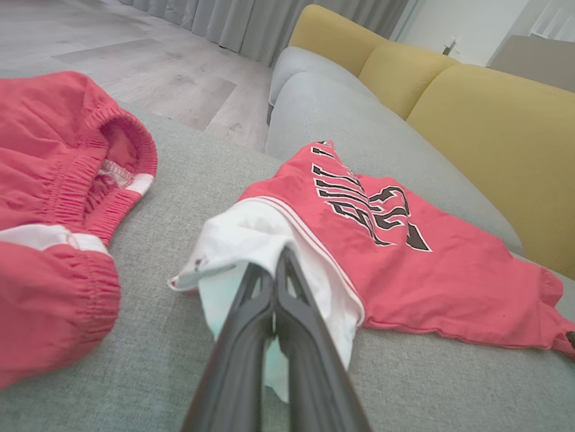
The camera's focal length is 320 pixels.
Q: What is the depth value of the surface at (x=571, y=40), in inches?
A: 61 in
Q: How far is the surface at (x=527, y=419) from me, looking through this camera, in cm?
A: 19 cm
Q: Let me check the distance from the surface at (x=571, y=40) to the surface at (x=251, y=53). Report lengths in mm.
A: 2582 mm
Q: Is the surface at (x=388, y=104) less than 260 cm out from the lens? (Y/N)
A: Y
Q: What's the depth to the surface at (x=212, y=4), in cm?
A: 307 cm
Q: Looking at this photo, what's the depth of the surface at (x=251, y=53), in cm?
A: 330 cm
